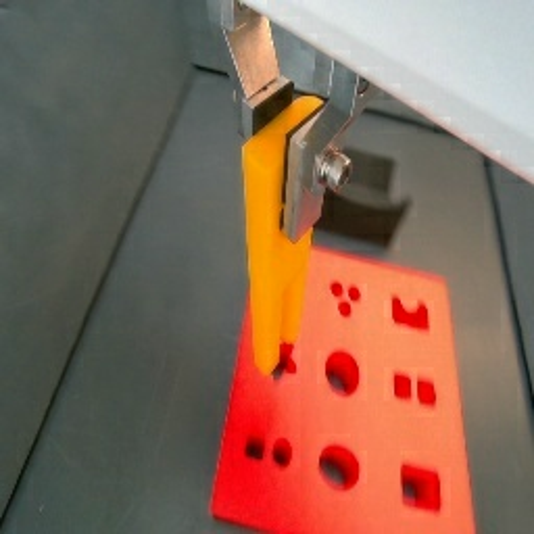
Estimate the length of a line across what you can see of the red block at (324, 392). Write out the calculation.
Real size ≈ 22.9 cm
Opposite edges: (232, 392), (457, 392)
Size in pixels = 457 − 232 = 225 px
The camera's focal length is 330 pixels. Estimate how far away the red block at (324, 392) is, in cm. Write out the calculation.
Distance = focal length × real size / size in pixels = 330 × 22.9 / 225 = 33.6 cm
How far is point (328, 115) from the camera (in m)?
0.100
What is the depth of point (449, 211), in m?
0.504
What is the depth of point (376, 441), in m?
0.306
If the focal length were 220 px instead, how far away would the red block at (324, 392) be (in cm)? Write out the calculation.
Distance = focal length × real size / size in pixels = 220 × 22.9 / 225 = 22.4 cm
